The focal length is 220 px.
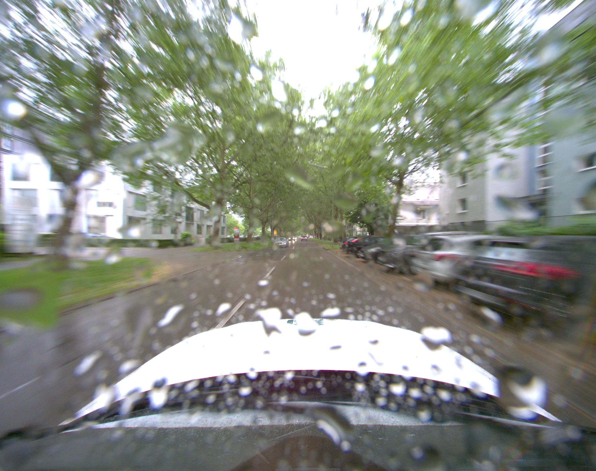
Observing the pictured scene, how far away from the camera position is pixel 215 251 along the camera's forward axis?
2078 centimetres

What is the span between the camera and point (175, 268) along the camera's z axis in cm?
1068

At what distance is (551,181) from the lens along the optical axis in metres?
16.2

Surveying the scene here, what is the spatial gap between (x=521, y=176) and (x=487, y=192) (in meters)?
3.35

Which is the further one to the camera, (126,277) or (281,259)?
(281,259)

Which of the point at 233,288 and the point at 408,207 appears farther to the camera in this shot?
the point at 408,207

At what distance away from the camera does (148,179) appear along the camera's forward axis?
33.0 feet

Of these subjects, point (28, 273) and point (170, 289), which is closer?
point (170, 289)

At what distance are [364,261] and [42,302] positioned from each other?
1201 centimetres

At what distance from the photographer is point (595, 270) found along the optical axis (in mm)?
3174

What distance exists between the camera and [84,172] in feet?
28.2

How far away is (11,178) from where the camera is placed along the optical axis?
97.8 feet

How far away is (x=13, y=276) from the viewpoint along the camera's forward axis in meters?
7.02

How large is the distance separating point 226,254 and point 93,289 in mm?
12087

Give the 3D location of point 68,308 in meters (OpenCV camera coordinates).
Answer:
(-5.35, 1.67, 5.10)

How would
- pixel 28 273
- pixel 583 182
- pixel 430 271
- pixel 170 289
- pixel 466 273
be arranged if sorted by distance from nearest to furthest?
pixel 466 273
pixel 430 271
pixel 170 289
pixel 28 273
pixel 583 182

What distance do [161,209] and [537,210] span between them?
40.1 m

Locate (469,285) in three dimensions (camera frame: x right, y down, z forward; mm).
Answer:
(2961, 892, 3955)

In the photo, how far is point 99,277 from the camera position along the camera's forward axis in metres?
7.60

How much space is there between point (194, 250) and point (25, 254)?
9903 millimetres

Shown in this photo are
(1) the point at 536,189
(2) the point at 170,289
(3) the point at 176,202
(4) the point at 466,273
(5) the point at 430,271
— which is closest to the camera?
(4) the point at 466,273

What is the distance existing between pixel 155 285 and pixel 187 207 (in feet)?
77.8

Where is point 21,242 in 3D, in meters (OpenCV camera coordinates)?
(-15.08, 0.43, 12.00)
